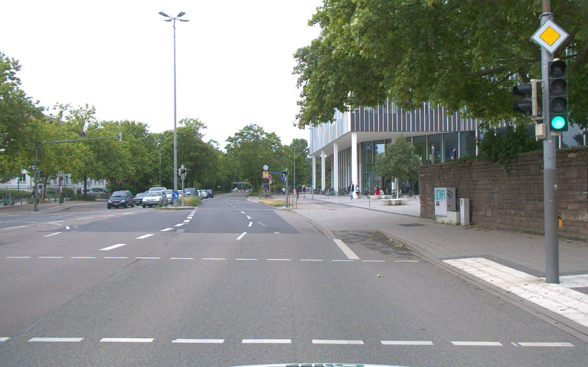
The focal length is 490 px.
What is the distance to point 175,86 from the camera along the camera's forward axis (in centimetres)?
3871

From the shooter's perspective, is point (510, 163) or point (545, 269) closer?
point (545, 269)

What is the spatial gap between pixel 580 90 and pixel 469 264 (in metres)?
7.34

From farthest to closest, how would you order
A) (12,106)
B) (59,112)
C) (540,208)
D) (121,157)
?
(121,157), (59,112), (12,106), (540,208)

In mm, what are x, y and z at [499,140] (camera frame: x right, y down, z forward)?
(6440, -1229, 15906)

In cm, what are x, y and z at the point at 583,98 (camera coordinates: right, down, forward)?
(836, -230, 1453)

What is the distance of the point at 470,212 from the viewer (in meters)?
18.0

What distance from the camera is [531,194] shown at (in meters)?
14.5

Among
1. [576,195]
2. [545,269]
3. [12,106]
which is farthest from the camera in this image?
[12,106]

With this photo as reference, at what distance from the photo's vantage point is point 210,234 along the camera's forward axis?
1668 cm

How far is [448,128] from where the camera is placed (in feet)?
208

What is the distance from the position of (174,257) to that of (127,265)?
1497mm

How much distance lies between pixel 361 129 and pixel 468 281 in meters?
55.3

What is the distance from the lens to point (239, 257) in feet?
36.7

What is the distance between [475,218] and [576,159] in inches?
221

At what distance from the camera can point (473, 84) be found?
18861mm

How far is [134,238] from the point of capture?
15.2 meters

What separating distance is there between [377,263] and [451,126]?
56548 millimetres

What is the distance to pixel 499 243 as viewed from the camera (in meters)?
12.6

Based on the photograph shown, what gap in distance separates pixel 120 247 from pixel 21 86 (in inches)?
1428

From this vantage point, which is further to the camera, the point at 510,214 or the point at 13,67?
the point at 13,67

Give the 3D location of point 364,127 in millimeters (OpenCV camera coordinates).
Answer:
(8372, -6391, 62635)

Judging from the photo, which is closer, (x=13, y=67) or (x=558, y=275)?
(x=558, y=275)
